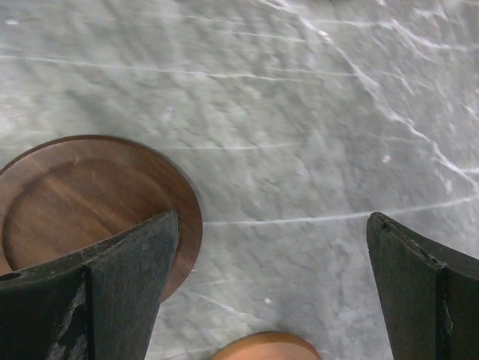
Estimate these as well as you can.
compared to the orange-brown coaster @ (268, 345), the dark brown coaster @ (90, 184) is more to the left in this shot.
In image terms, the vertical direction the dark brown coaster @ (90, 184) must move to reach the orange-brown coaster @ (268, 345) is down.
